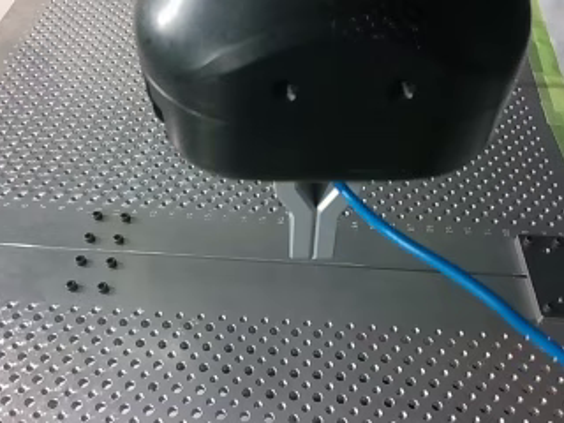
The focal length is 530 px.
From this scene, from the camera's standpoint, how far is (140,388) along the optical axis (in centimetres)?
45.0

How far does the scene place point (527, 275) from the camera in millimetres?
537

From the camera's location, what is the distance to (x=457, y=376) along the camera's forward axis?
1.535ft

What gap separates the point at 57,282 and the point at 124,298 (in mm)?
70

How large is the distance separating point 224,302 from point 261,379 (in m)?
0.09

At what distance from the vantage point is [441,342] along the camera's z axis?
0.49 m

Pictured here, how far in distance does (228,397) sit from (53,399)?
0.15 meters

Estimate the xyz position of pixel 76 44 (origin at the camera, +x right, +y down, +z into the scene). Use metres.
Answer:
(-0.301, -0.244, 0.791)

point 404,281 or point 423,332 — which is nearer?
point 423,332

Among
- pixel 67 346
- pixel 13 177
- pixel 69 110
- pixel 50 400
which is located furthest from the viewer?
pixel 69 110

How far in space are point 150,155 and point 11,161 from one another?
162 millimetres

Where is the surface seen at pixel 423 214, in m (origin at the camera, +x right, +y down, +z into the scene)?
(0.155, 0.003, 0.591)

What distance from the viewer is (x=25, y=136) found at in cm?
65.6

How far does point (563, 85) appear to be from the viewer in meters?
0.76

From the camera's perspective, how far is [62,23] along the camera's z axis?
82.6 centimetres

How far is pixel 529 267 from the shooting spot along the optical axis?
1.780ft

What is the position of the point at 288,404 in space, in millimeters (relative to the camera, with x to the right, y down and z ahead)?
(5, 162, 445)

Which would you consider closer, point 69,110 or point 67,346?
point 67,346

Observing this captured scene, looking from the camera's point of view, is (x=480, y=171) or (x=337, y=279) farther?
(x=480, y=171)

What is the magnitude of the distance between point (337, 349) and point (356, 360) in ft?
0.06

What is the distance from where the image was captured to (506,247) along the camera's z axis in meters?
0.56

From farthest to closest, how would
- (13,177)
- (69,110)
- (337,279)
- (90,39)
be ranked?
1. (90,39)
2. (69,110)
3. (13,177)
4. (337,279)

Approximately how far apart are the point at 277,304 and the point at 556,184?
361mm
